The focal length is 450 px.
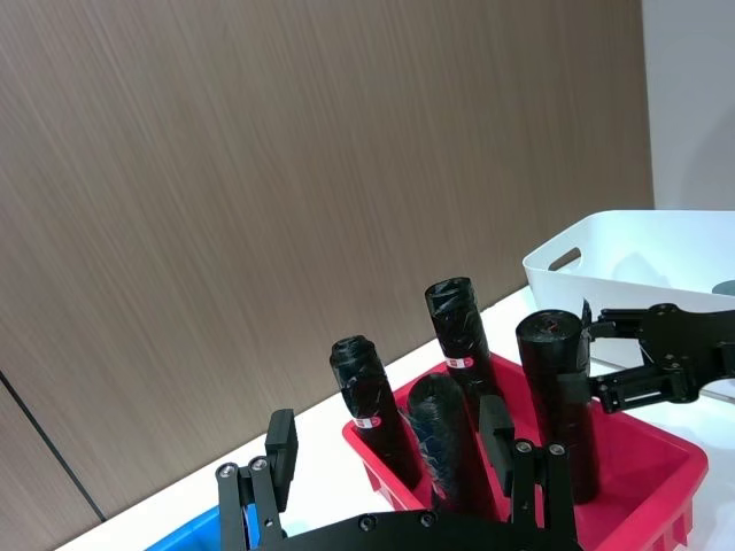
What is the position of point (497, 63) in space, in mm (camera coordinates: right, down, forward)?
(181, -291, 635)

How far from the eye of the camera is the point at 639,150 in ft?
2.625

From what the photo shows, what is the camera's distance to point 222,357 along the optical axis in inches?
21.36

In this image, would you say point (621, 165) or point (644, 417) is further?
point (621, 165)

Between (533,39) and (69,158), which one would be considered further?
(533,39)

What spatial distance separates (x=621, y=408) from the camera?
274mm

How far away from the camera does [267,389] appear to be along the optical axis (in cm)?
57.6

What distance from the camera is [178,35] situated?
46.1 centimetres

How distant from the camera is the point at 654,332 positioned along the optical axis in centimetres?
30.0

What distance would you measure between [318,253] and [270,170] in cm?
11.7

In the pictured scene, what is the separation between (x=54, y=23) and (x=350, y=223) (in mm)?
359

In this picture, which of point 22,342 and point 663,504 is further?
point 22,342

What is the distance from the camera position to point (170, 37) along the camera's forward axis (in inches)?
18.03

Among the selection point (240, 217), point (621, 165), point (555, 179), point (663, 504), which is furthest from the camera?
point (621, 165)

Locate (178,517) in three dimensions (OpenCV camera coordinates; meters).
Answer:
(-0.209, 0.272, 0.491)

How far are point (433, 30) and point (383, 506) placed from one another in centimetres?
56.3

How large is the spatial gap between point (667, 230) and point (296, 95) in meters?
0.490

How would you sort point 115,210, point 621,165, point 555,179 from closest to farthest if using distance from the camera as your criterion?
point 115,210 → point 555,179 → point 621,165

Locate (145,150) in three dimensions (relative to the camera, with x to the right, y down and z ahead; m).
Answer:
(-0.234, -0.123, 0.468)

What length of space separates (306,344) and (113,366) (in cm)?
22.1

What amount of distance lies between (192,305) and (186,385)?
96 millimetres

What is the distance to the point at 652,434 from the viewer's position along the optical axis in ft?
1.057

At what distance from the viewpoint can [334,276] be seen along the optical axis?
0.588 metres
